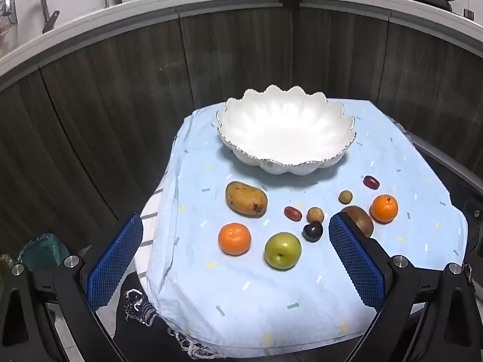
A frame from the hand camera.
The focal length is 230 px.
I want a half-size crop that includes the small tan round fruit at x=315, y=213. Which half do I discard, right or left?
[a] right [b] left
-> b
If you removed whichever of the small tan round fruit at x=315, y=213 or the orange at x=233, y=237 is further right in the image, which would remain?
[a] the orange [b] the small tan round fruit
-> a
